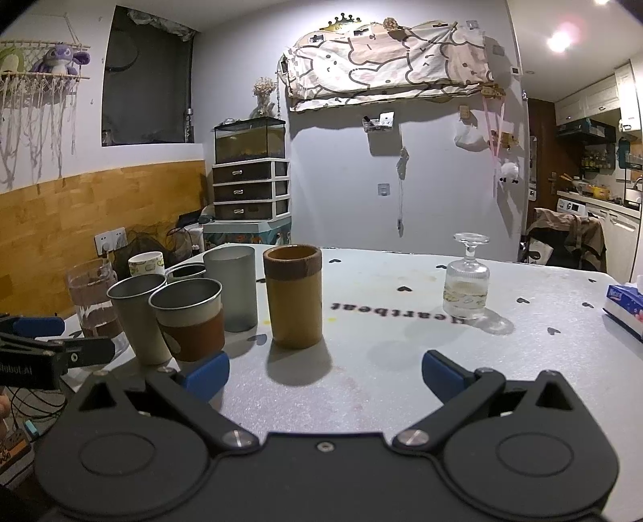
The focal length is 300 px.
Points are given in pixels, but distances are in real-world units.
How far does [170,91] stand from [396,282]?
5.428ft

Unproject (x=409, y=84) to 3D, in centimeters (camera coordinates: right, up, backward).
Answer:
(35.4, 84.9, -107.1)

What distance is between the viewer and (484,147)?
109.3 cm

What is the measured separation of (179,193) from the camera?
1424mm

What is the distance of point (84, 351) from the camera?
5.43 inches

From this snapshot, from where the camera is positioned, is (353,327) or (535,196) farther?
(535,196)

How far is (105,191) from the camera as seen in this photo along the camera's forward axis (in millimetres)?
988

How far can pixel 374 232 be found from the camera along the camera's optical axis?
4.617 feet

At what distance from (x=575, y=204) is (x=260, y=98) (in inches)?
110.29

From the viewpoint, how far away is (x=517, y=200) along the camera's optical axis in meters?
1.118

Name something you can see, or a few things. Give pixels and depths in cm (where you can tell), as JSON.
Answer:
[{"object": "tan tumbler", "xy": [295, 295], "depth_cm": 35.5}, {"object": "white table", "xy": [382, 341], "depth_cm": 39.3}, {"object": "tissue box", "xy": [625, 307]}, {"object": "clear stemmed glass", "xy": [466, 287]}, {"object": "frosted grey cup", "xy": [233, 287], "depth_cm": 40.1}]

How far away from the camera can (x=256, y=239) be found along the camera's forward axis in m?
1.274

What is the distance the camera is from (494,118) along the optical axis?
40.22 inches

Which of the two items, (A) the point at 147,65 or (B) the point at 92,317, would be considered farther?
(A) the point at 147,65

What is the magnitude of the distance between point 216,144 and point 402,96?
35.43 inches

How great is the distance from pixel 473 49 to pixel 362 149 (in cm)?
73.3

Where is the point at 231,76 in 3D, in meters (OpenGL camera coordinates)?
(-0.544, 1.139, -1.338)

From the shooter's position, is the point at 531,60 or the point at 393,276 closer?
the point at 393,276
